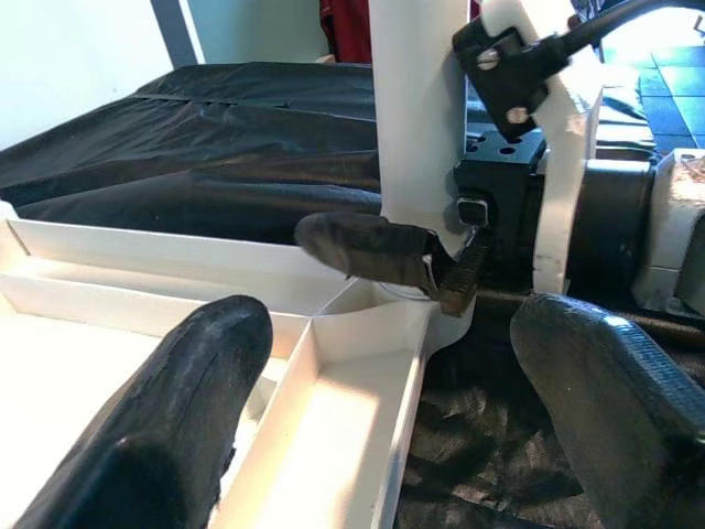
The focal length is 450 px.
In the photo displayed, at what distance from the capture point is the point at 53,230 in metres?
0.246

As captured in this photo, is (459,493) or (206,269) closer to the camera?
(459,493)

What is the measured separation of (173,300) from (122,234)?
6.7 centimetres

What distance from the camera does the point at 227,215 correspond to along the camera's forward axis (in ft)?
0.925

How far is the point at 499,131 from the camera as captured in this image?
14.0 cm

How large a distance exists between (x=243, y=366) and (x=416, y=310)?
3.97 inches

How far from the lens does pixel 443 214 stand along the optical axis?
0.538 feet

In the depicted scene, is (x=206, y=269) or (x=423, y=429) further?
(x=206, y=269)

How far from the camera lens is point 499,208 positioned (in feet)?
0.481

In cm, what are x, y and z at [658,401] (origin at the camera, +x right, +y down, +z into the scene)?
(4.2, 1.9, 6.1)

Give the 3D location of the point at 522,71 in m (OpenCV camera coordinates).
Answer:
(0.046, -0.054, 0.122)

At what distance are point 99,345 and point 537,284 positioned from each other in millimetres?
198

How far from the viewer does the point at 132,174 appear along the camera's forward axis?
0.357 m

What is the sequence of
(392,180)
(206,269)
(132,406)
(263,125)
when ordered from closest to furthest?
1. (132,406)
2. (392,180)
3. (206,269)
4. (263,125)

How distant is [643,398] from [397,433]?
85 mm

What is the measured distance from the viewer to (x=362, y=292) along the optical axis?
0.192m

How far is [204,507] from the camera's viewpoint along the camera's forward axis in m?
0.069

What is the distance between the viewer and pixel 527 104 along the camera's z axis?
0.419 feet

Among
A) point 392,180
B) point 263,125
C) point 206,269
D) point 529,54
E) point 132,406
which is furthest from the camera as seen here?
point 263,125

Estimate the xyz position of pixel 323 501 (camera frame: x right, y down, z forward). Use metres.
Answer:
(-0.011, 0.075, 0.141)

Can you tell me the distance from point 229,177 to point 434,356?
21.9 centimetres

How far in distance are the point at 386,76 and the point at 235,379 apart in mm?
111

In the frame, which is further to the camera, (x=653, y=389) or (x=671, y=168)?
(x=671, y=168)
